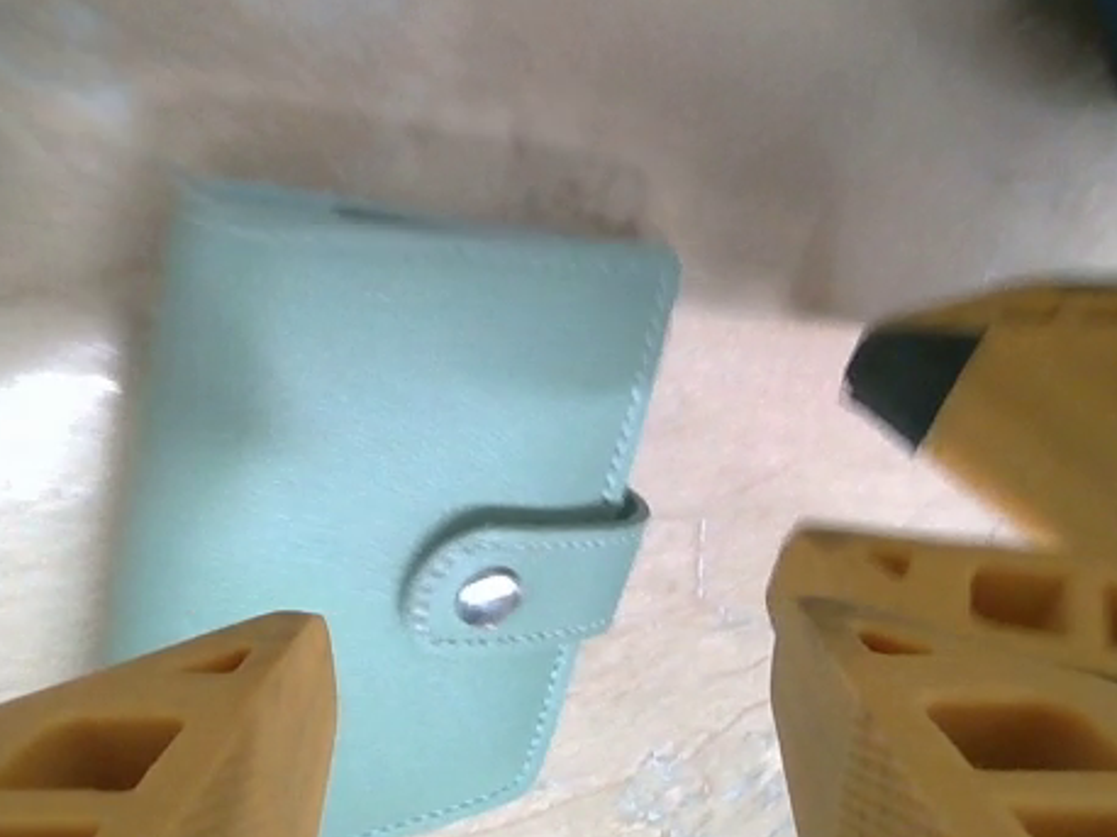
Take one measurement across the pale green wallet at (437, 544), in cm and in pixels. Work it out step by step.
Real span: about 7.8 cm
Opposite edges: (123, 498), (630, 573)
Span in the image = sqrt((630 - 123)^2 + (573 - 498)^2) = 513 px
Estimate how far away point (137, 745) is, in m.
0.072
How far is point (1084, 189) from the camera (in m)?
0.218
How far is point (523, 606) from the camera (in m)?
0.147
